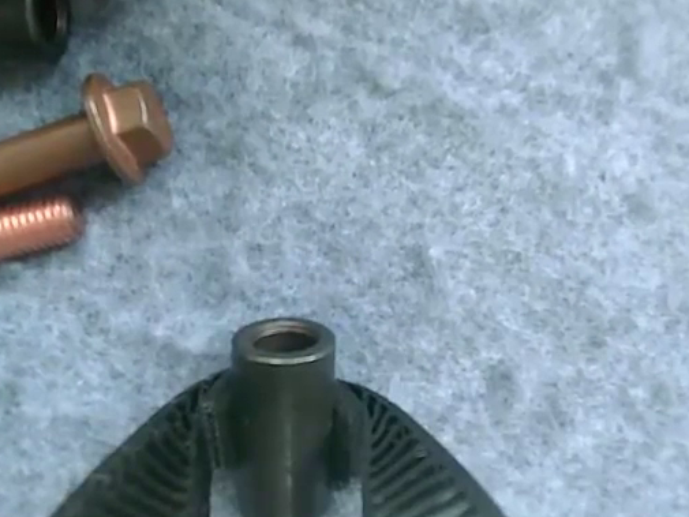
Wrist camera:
Query: Check: the sleeve at (280, 411) nearer than 6 cm to camera?
Options: No | Yes
Result: No
Query: The spot at (173, 89) and the spot at (98, 505): which one is nearer to the camera?
Options: the spot at (98, 505) | the spot at (173, 89)
Result: the spot at (98, 505)
Query: In this image, is the spot at (345, 277) over 10 cm away from the camera?
Options: Yes | No
Result: Yes
Query: what is distance of the spot at (494, 251) to the camera
Options: 13.4 cm | 25.3 cm | 7.1 cm | 48.1 cm
Result: 13.4 cm
Query: Need depth of the spot at (202, 353) from the camera.
Options: 28.1 cm | 13.3 cm | 59.4 cm
Result: 13.3 cm
